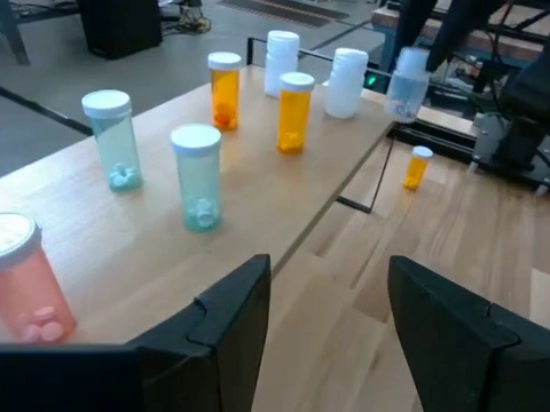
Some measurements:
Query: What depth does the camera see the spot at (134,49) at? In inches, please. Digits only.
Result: 125.6
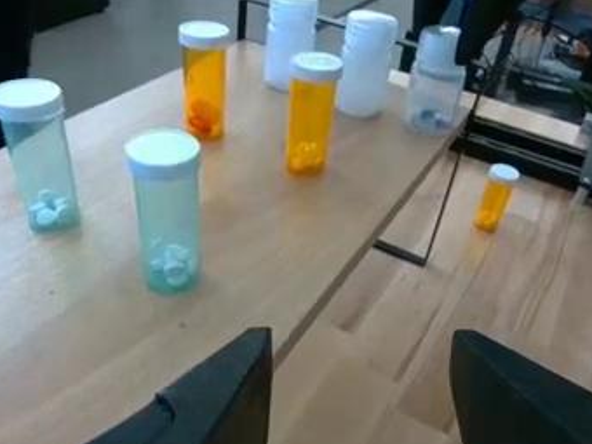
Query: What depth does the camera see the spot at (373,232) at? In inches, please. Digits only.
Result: 11.0
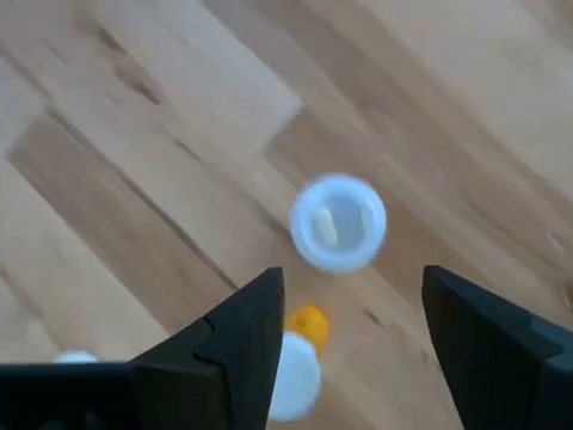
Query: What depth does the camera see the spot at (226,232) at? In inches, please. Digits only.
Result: 7.8
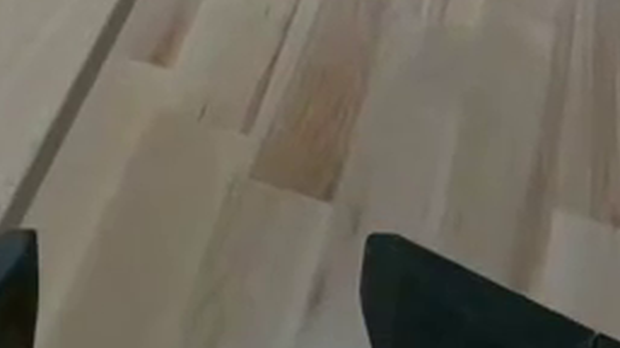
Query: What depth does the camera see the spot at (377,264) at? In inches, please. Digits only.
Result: 4.2
